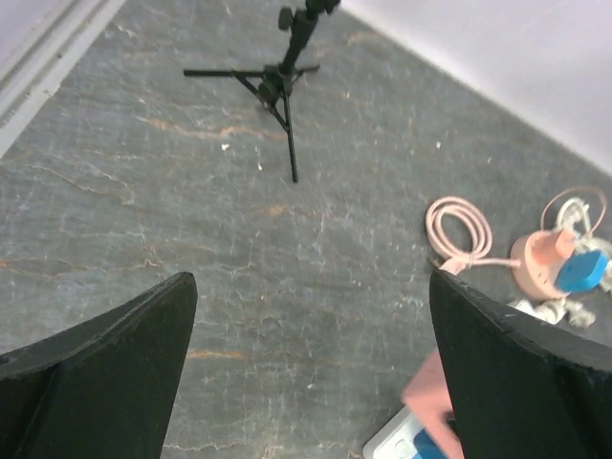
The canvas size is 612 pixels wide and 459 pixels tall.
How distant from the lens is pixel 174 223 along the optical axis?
446 millimetres

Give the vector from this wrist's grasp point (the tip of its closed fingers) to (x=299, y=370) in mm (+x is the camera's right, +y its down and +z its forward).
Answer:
(-8, 132, 292)

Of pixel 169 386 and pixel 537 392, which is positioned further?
pixel 169 386

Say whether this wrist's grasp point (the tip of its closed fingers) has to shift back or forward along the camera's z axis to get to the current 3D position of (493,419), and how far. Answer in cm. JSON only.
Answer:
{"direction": "back", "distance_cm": 5.5}

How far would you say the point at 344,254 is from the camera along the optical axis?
1.657 ft

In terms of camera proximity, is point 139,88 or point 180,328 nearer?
point 180,328

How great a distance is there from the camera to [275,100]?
0.508m

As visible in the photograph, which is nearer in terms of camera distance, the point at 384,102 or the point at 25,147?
the point at 25,147

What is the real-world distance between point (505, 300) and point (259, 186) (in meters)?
0.376

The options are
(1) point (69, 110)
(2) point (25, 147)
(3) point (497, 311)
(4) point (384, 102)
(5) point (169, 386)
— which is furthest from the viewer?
(4) point (384, 102)

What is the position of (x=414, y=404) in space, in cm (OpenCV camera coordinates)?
(7.2, 11.6, 27.1)

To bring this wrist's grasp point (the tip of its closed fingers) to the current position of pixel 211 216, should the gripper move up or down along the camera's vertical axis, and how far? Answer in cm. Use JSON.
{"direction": "up", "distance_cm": 3.3}

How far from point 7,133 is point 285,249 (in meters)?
0.306

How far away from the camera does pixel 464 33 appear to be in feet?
2.128

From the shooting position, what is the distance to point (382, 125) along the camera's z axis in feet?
1.954

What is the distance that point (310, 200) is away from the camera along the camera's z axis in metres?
0.513

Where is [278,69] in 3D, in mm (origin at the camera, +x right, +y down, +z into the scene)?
(-30, -180, 467)

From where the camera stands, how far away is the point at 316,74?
58.2 cm

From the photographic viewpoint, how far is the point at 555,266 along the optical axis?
22.87 inches

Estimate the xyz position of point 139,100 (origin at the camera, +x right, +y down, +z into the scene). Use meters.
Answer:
(-0.190, -0.147, 0.476)

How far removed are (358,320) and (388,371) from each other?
68 mm

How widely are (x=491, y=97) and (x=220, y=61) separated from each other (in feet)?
1.526

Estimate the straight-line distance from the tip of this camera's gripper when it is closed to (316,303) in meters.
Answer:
0.331

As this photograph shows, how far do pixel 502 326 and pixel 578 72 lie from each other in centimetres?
72.6

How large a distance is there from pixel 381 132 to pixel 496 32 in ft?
0.836

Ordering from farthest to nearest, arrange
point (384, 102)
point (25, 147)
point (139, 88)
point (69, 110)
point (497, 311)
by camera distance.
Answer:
1. point (384, 102)
2. point (139, 88)
3. point (69, 110)
4. point (25, 147)
5. point (497, 311)

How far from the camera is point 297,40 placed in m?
0.422
